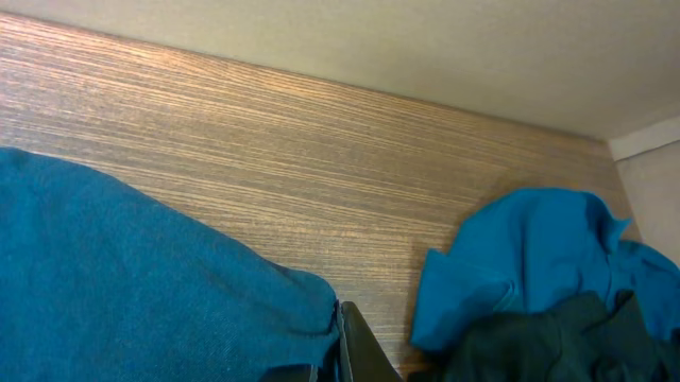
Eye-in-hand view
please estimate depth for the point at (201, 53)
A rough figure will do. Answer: 11 in
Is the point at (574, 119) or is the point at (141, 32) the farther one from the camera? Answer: the point at (574, 119)
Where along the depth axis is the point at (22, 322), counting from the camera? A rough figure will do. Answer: 7 in
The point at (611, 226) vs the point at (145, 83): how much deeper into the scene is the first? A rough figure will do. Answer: 4 in
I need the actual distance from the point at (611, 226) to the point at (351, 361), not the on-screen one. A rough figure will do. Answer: 16 in
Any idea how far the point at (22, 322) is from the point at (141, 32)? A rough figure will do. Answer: 8 in
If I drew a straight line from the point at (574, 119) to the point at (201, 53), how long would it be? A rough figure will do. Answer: 17 in
